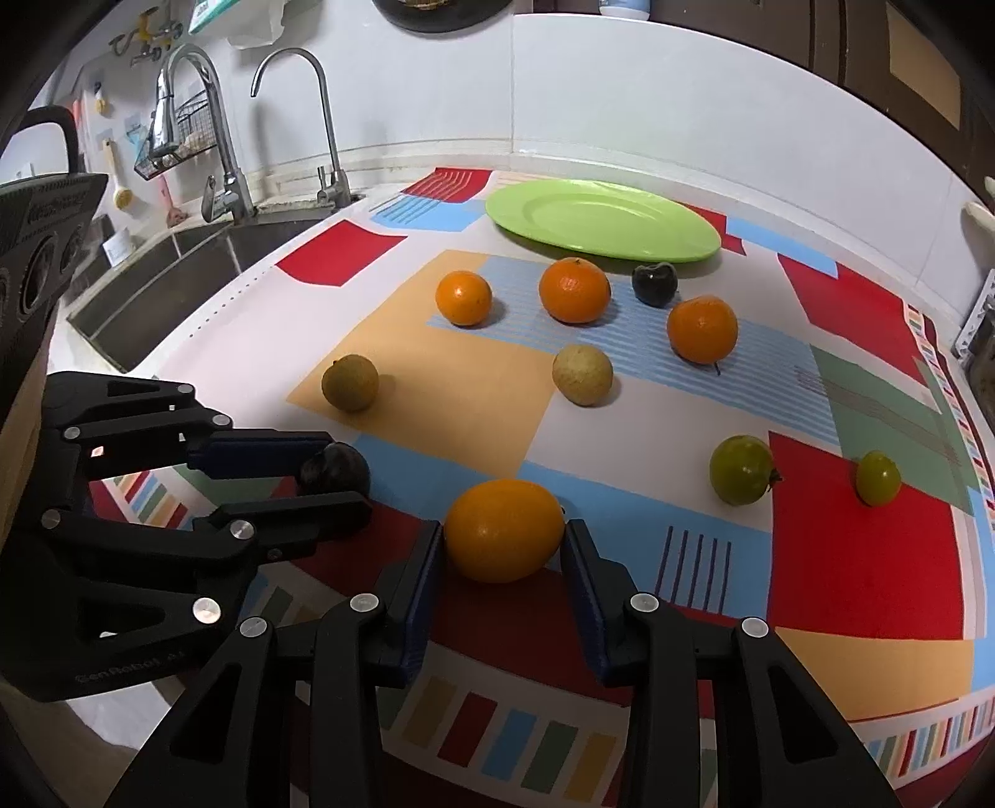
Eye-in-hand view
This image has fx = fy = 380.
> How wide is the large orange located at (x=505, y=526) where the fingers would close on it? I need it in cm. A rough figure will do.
3
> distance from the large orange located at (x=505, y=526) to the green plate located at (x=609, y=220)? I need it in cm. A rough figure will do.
33
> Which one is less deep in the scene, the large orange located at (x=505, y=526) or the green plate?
large orange
